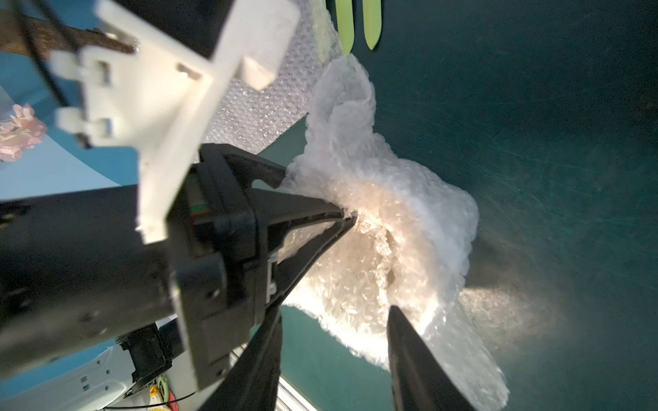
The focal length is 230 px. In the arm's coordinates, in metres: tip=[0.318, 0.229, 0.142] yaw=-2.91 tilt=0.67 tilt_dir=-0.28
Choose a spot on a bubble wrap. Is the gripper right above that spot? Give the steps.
Bubble wrap: pixel (398, 261)
Where the gripper would land: (374, 283)
Offset right in the image ≈ 0.014 m
Offset up in the image ≈ 0.017 m
Image right, in the arm's axes = (cos(yaw), sin(yaw)) = (cos(-2.91), sin(-2.91)) = (-0.973, -0.230)
Image up, in the arm's axes = (-sin(yaw), cos(yaw)) = (0.230, -0.973)
Move = offset right × image right + offset up × image up = 0.014 × (-0.973, -0.230) + 0.017 × (0.230, -0.973) = (-0.010, -0.020) m
Goal = tip + move = (0.318, 0.229) + (-0.010, -0.020) = (0.308, 0.209) m
Length of the move = √((-0.010)² + (-0.020)²) = 0.022 m
Lined up (within 0.02 m)? 0.022 ≥ 0.02, so no
